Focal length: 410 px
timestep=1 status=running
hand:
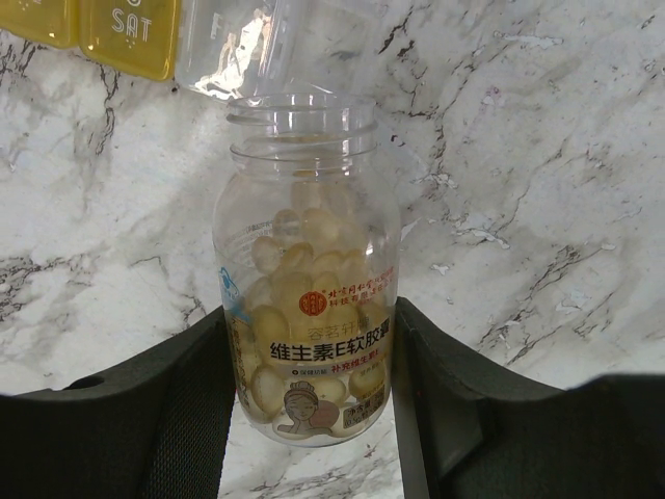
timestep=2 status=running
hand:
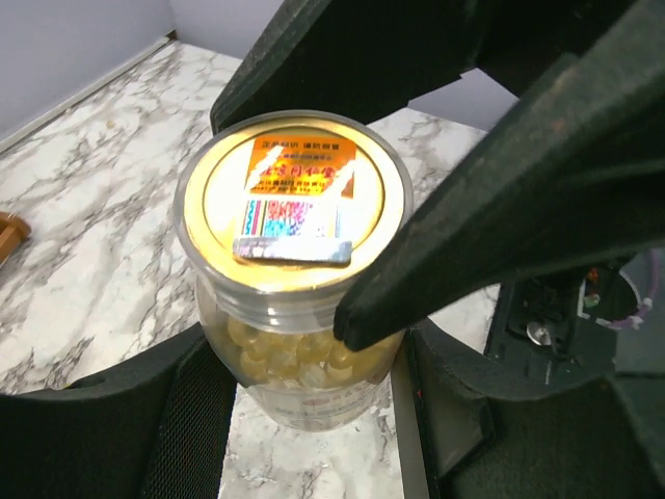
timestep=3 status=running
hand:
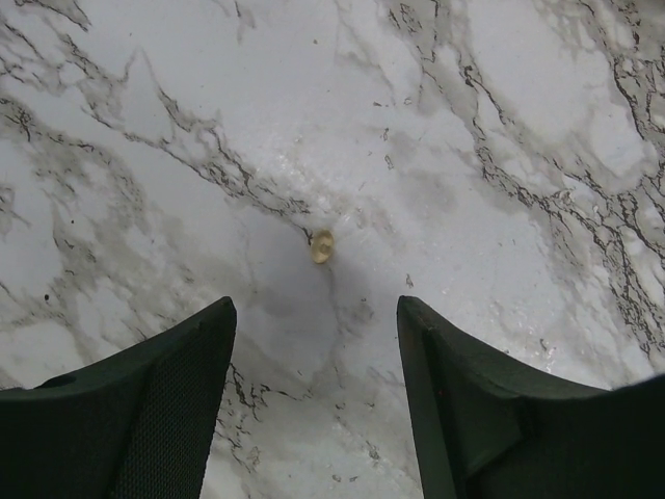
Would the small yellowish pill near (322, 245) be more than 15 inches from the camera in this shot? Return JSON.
{"result": false}
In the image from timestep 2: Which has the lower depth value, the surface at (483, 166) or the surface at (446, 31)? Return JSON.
{"result": "surface at (483, 166)"}
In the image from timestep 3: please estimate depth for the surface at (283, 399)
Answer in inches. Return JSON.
{"result_in": 7.2}
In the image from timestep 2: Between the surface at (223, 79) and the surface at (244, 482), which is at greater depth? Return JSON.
{"result": "surface at (223, 79)"}
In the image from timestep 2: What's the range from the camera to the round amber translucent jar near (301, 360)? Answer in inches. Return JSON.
{"result_in": 3.3}
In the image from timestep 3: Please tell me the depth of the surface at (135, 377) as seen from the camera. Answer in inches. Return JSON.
{"result_in": 3.0}
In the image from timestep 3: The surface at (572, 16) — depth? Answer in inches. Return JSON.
{"result_in": 7.2}
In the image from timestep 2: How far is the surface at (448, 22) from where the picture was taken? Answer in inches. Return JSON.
{"result_in": 3.7}
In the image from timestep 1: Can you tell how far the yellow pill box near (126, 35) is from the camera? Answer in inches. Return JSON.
{"result_in": 4.7}
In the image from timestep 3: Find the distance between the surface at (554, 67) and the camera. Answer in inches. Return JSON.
{"result_in": 7.2}
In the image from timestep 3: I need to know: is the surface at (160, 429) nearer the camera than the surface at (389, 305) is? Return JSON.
{"result": true}
